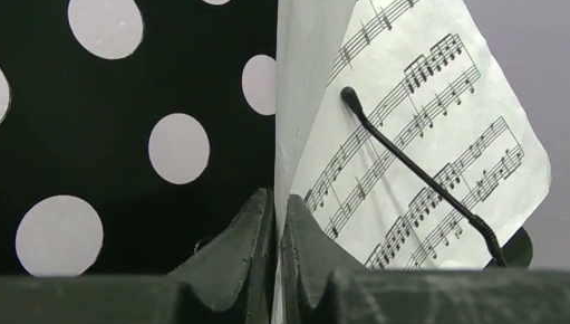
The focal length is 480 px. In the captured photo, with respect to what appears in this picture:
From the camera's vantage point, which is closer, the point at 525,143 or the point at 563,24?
the point at 525,143

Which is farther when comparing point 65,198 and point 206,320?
point 65,198

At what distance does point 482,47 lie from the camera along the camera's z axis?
250 mm

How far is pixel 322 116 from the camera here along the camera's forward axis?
0.192 metres

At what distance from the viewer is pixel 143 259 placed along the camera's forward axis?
0.134 metres

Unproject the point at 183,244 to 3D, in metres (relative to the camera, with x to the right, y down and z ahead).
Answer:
(-0.030, 0.024, 0.142)

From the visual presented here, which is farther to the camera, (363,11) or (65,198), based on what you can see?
(363,11)

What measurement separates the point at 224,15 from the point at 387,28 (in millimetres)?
97

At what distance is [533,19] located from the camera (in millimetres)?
547

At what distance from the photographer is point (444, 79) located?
0.786 ft

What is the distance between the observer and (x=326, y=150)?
0.632 feet

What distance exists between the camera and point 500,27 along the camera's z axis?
0.575 m

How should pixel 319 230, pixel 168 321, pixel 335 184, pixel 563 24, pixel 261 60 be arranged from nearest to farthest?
pixel 168 321 < pixel 319 230 < pixel 261 60 < pixel 335 184 < pixel 563 24

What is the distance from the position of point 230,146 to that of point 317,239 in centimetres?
6.1

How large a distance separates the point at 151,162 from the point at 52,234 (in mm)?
31

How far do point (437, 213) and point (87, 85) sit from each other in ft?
0.585

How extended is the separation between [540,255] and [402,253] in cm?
61.0

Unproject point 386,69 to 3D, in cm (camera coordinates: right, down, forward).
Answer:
(4.7, -4.2, 22.0)

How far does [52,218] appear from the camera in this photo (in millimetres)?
116

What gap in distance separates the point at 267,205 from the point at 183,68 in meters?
0.048

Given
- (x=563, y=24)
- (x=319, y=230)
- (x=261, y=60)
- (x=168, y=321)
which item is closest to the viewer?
(x=168, y=321)

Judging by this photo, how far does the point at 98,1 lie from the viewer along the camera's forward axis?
124 millimetres

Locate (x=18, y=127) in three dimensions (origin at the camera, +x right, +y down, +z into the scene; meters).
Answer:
(-0.062, -0.008, 0.111)
